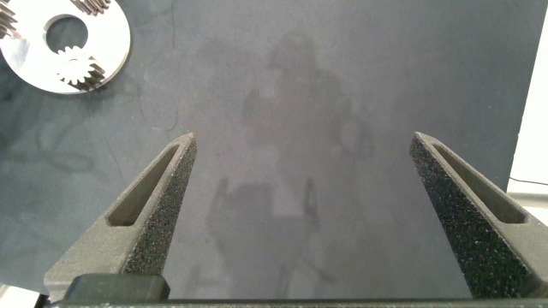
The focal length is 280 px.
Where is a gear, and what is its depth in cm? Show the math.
Pixel: (80, 74)
Edge pixels: (67, 83), (88, 55)
Size in the image = √((88 - 67)² + (83 - 55)²) = 35 px
True size ≈ 3.7 cm
Distance = focal length × true size / size in the image = 280 × 3.7 / 35 = 29.6 cm
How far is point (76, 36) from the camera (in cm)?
33.1
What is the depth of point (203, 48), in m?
0.348
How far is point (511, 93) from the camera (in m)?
0.390
